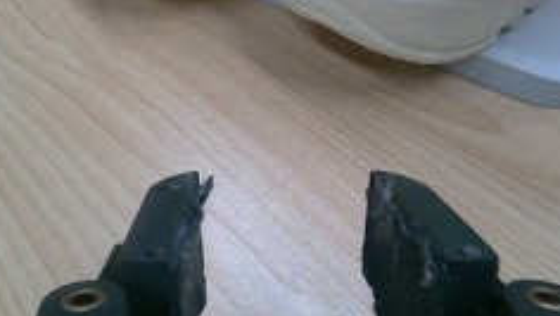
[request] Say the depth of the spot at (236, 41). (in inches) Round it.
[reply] About 9 inches
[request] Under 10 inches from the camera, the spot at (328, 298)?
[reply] Yes
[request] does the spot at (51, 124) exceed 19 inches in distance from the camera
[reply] No
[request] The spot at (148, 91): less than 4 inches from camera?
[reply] No
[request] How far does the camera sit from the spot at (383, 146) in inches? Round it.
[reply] About 7 inches
